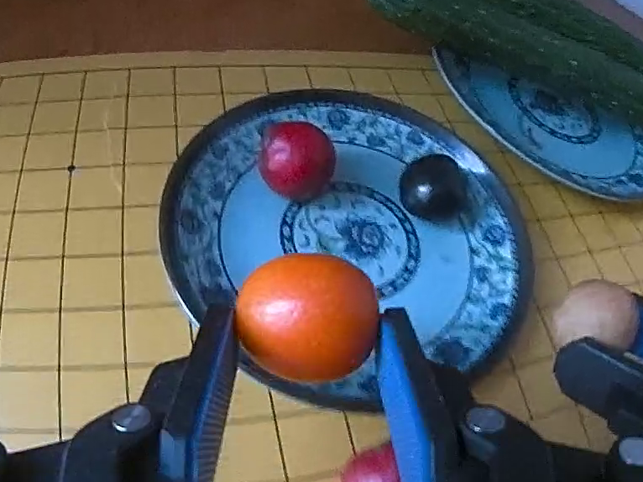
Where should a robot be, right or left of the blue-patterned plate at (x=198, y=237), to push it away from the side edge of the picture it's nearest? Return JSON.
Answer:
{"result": "left"}
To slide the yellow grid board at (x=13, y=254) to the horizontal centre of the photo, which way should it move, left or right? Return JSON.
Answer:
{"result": "right"}
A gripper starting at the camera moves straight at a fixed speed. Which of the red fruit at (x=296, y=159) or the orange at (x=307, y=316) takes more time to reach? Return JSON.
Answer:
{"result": "the red fruit"}
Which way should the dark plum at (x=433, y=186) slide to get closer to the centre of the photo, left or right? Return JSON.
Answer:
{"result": "left"}
